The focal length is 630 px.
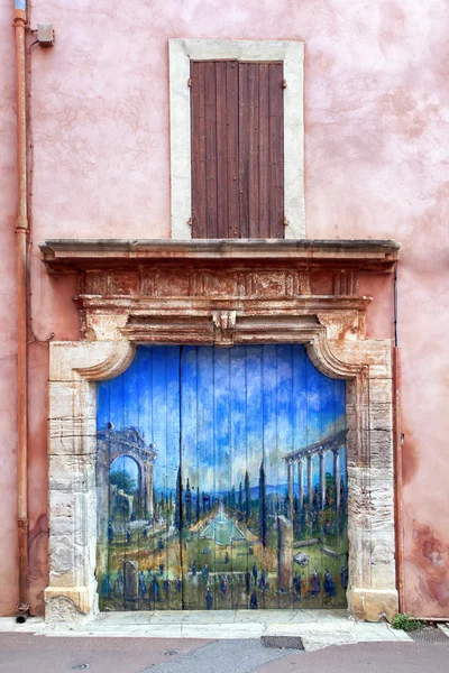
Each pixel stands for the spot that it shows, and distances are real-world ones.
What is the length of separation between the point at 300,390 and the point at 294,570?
1398mm

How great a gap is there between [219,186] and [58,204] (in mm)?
1201

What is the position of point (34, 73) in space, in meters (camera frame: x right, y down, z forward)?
(-1.42, -1.96, 4.66)

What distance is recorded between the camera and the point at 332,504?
16.0ft

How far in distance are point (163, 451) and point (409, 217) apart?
260 centimetres

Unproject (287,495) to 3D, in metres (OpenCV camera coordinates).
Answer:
(0.50, 1.24, 4.90)

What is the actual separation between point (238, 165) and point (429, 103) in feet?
5.03

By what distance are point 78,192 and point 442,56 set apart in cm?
296

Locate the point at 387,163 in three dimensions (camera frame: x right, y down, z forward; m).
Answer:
(1.24, -1.32, 4.75)

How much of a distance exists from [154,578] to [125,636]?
602mm

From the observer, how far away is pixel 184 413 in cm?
489

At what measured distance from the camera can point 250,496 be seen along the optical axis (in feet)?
16.1

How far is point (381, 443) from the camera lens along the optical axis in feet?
15.2

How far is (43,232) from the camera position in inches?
182

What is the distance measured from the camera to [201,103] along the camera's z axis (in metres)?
4.71

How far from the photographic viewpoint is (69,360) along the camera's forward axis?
4.57m

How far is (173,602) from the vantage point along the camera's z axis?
486 cm

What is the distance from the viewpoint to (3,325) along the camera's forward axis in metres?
4.61
